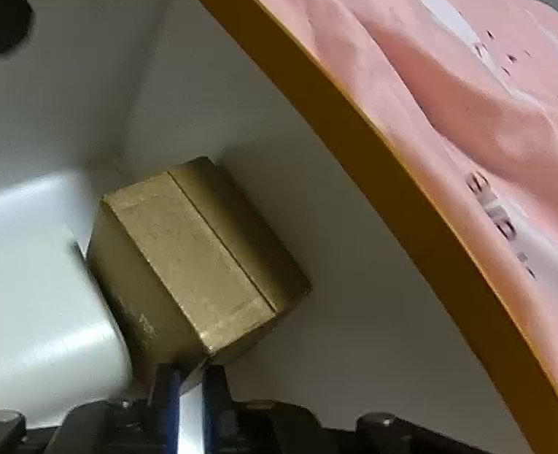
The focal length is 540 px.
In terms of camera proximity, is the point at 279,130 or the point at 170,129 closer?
the point at 279,130

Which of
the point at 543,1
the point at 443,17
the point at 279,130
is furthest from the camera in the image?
the point at 543,1

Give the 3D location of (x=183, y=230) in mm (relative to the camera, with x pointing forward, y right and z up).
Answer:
(162, -29, -1)

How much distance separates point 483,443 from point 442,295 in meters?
0.045

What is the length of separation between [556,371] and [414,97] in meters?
0.204

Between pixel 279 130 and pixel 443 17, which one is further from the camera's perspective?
pixel 443 17

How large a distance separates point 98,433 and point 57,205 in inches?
6.08

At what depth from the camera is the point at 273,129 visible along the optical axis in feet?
0.534

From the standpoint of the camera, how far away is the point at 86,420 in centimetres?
8.2

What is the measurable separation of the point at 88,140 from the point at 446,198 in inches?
7.20

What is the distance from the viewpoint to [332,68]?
0.306m

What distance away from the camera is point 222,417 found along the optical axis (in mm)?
94

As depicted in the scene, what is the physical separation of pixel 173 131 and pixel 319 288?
0.081 metres

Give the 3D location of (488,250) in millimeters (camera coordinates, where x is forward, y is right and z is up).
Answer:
(273, 111, -12)

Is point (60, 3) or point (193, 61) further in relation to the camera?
point (193, 61)

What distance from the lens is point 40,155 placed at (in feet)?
0.663

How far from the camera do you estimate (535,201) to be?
362mm

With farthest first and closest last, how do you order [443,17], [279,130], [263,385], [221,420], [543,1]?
[543,1] → [443,17] → [263,385] → [279,130] → [221,420]

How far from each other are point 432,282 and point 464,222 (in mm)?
153

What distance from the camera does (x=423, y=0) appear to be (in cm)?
44.8

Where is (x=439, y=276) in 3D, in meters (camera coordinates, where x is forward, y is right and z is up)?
(0.137, 0.042, -0.013)

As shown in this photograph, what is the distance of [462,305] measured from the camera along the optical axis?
0.134 m

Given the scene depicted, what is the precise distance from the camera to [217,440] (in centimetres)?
8.7
